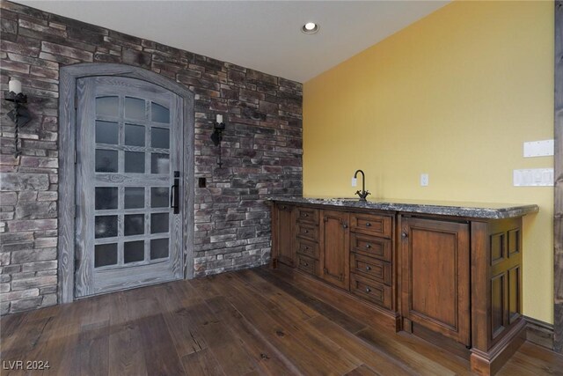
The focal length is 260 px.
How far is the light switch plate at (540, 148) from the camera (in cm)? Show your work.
Edges: (523, 149), (553, 147)
Real size ≈ 21.4 cm
Size in pixels = √((553 − 523)² + (149 − 147)²) = 30 px
Depth = focal length × real size / size in pixels = 260 × 21.4 / 30 = 185.5 cm
